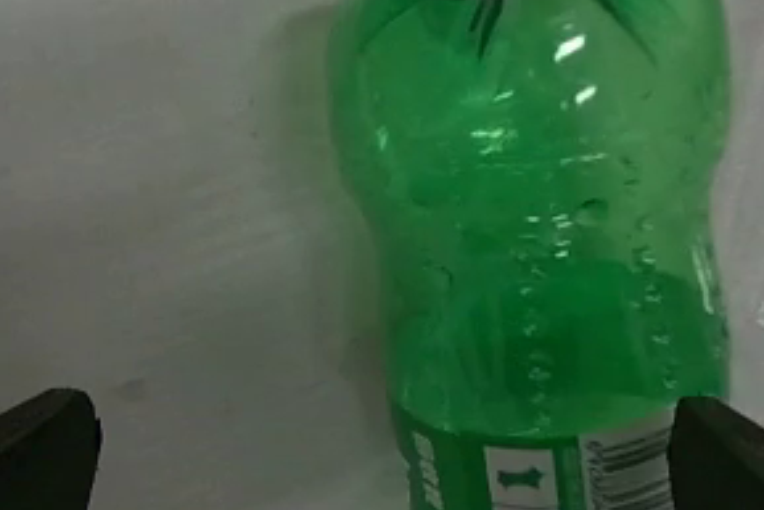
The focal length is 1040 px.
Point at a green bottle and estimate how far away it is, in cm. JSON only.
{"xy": [530, 93], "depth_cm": 14.3}
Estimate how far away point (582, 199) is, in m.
0.150
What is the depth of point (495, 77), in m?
0.143
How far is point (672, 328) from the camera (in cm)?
16.2
